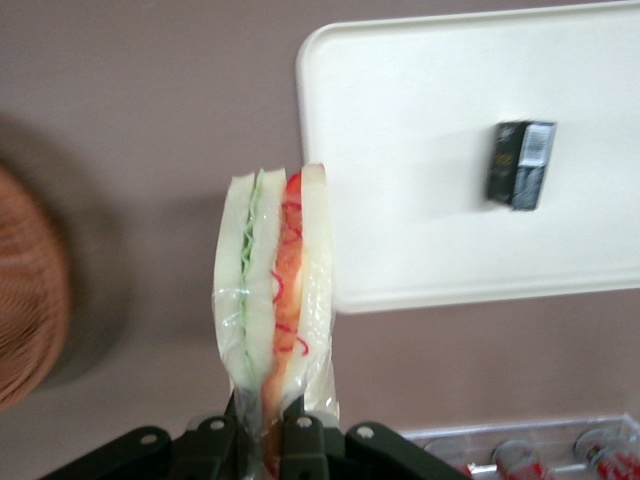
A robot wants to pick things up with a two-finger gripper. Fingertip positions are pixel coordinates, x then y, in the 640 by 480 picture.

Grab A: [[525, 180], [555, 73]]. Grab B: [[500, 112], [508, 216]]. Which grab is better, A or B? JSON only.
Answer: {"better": "B", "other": "finger_hits_object"}

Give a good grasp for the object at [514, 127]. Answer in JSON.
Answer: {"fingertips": [[500, 214], [525, 111]]}

